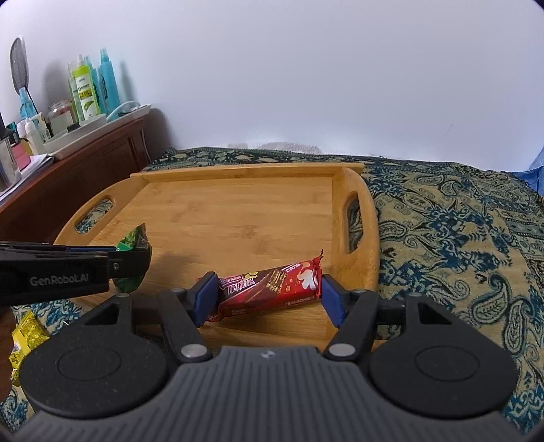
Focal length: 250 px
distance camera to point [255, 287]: 14 centimetres
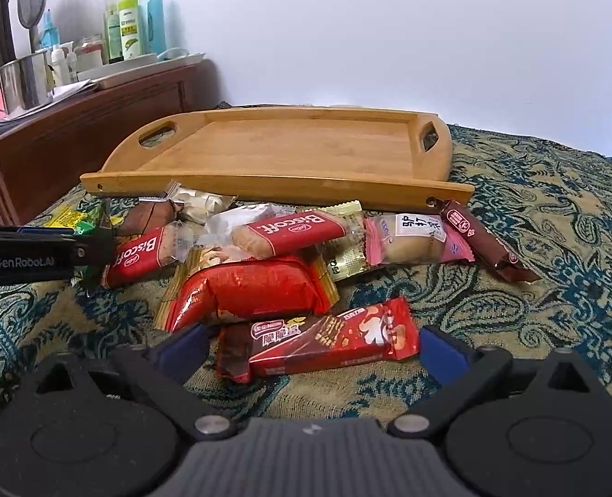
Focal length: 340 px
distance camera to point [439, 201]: 23 centimetres
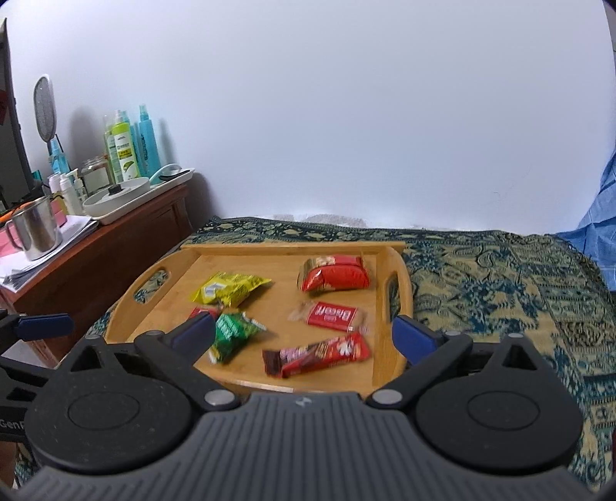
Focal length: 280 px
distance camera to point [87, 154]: 79 centimetres
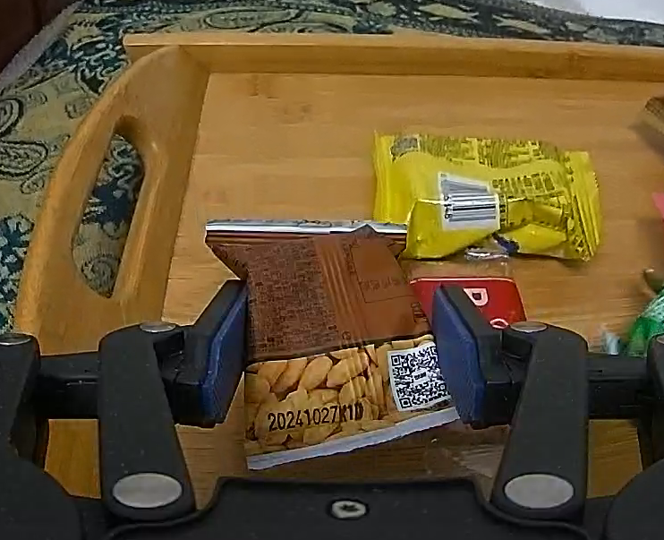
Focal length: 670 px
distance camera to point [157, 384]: 9 centimetres
